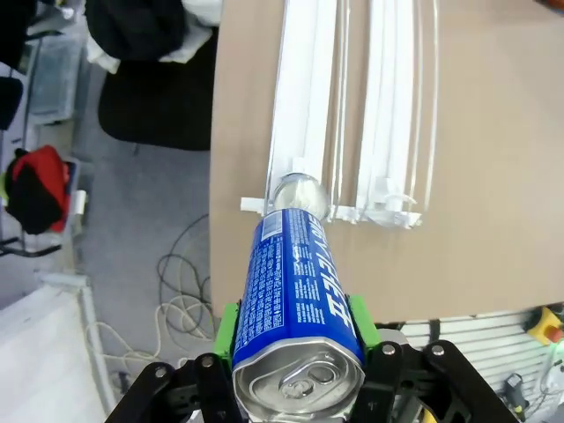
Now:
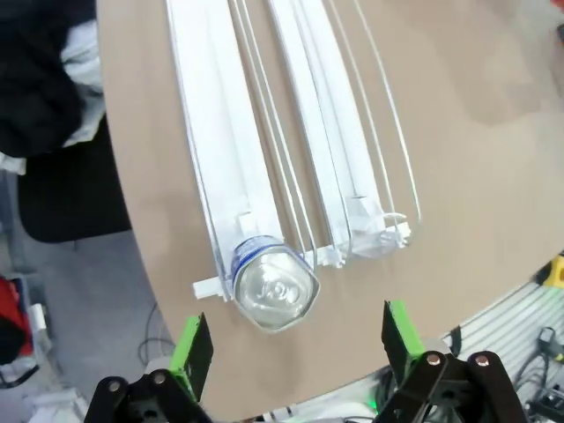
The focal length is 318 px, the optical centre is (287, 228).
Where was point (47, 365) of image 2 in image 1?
[69, 247]
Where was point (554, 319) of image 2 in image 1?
[528, 371]
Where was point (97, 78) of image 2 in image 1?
[207, 13]
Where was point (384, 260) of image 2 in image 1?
[392, 235]
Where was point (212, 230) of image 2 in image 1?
[271, 161]
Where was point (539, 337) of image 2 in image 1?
[507, 380]
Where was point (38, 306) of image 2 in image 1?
[82, 192]
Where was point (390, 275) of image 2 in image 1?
[392, 249]
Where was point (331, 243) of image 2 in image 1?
[354, 206]
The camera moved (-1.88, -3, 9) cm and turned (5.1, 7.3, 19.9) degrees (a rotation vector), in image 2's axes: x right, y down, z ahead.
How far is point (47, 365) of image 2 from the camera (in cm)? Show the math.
Same point in image 1: (69, 247)
Lens distortion: too large to triangulate
Depth by eye ≈ 106.3 cm
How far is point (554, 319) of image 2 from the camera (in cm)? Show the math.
Same point in image 1: (528, 371)
Lens distortion: too large to triangulate
Depth by eye ≈ 63.0 cm
